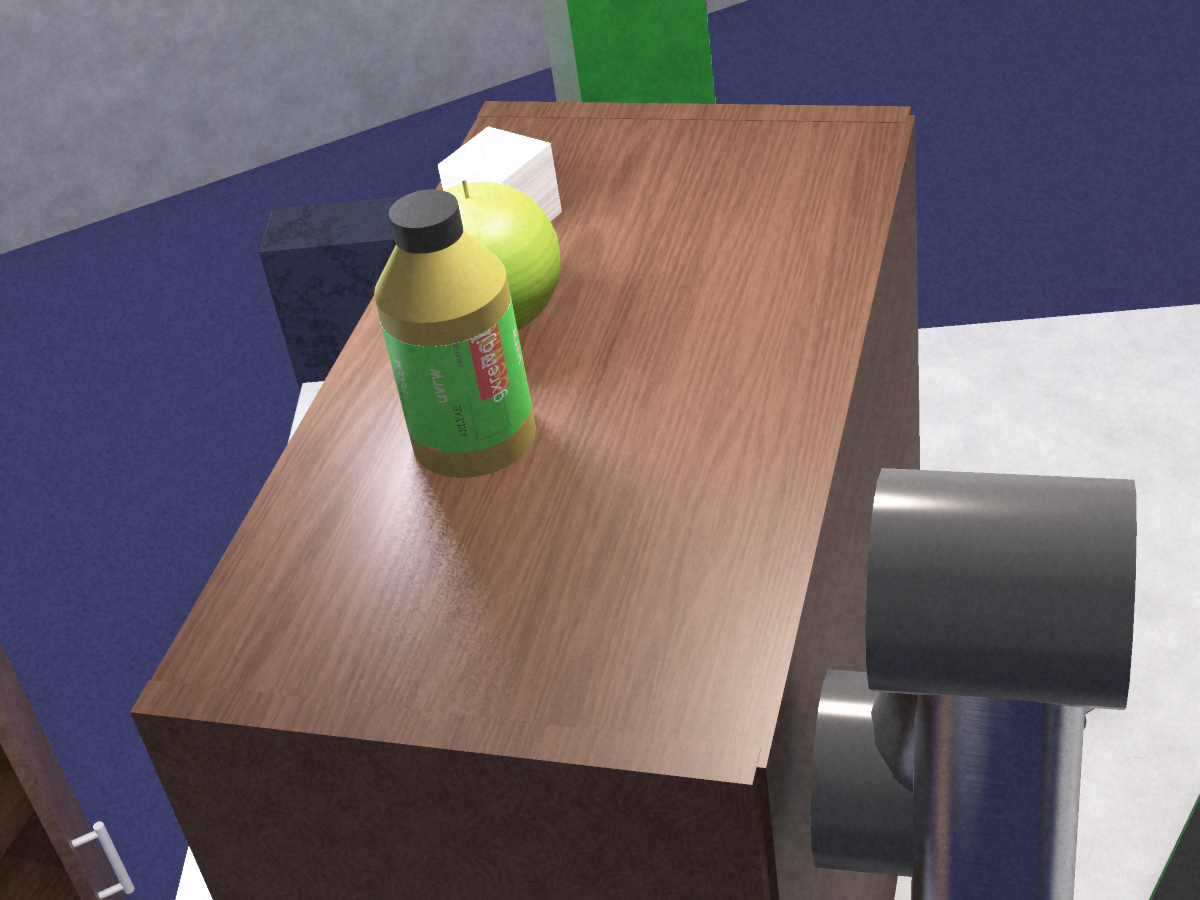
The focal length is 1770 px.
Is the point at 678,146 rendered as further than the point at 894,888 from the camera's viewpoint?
No

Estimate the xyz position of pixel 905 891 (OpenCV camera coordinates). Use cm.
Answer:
(20.7, 30.0, 120.3)

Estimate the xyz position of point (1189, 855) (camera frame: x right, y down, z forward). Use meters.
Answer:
(0.395, 0.271, 1.187)

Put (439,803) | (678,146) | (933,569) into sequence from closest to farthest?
(933,569) → (439,803) → (678,146)

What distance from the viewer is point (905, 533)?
593 millimetres

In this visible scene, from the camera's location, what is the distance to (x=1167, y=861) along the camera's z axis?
1.19 metres

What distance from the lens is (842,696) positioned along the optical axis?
688mm

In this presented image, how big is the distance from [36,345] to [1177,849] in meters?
2.77

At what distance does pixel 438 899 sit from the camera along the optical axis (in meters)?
0.76

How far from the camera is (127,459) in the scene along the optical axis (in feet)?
10.35

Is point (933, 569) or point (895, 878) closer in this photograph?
point (933, 569)

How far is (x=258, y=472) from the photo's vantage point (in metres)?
3.08

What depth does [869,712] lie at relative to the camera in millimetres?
680

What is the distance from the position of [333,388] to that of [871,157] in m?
0.33

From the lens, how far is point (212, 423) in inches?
126.17

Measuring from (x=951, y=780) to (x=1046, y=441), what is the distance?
0.95m

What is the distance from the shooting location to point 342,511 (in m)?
0.81

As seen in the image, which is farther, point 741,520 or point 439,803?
point 741,520

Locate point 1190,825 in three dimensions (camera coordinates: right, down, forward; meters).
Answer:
(0.401, 0.255, 1.205)

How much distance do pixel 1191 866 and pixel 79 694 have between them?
194.6cm

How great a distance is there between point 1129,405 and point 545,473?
89.8cm

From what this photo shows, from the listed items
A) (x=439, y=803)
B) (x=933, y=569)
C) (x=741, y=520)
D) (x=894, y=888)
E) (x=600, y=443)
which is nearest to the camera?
(x=933, y=569)

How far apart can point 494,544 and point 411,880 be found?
0.15 metres
